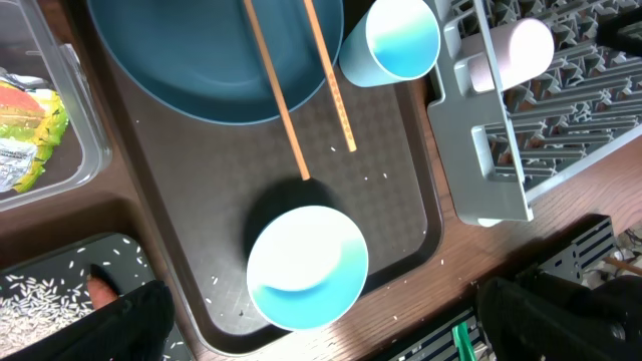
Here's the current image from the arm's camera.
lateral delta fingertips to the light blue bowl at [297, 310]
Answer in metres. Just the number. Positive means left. 0.026
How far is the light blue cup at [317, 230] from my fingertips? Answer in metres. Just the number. 0.249
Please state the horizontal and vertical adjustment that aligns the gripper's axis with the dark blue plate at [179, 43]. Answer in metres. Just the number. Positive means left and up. 0.130, 0.055
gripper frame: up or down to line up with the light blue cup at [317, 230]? down
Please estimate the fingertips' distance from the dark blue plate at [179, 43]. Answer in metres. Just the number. 0.284
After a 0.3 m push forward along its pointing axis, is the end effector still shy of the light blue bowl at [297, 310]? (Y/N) N
